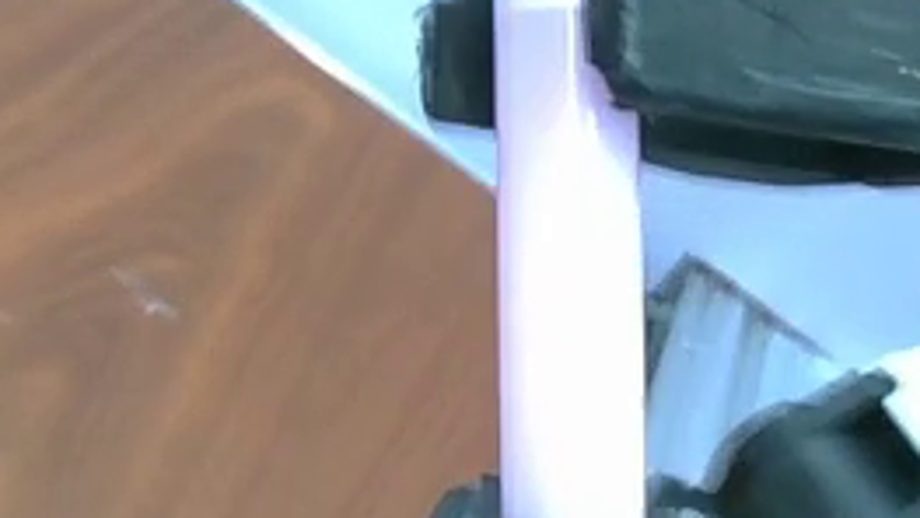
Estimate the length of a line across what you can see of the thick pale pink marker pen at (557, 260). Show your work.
True size ≈ 1.3 cm
Opposite edges: (498, 261), (641, 259)
Size in the image = sqrt((641 - 498)^2 + (261 - 259)^2) = 143 px
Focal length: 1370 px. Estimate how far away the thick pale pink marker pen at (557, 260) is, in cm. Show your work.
Distance from the camera = focal length * true size / size in the image = 1370 * 1.3 / 143 = 12.5 cm
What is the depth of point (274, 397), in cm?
52.7
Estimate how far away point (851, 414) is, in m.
0.48
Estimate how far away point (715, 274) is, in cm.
80.2
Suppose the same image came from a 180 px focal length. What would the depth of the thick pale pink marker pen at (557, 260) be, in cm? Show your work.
Distance from the camera = focal length * true size / size in the image = 180 * 1.3 / 143 = 1.6 cm
